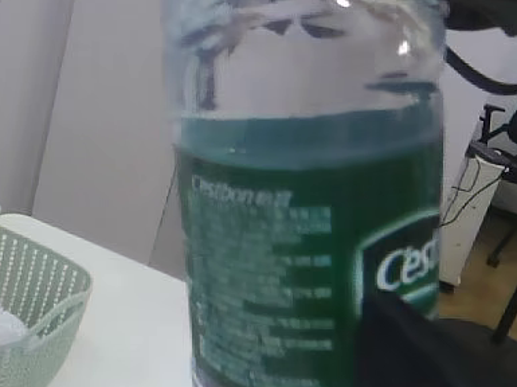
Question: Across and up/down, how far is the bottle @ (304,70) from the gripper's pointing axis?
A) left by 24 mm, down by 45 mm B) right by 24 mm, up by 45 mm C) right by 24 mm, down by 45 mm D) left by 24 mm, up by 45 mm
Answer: B)

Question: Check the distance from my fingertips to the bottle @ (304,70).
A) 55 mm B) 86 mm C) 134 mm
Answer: A)

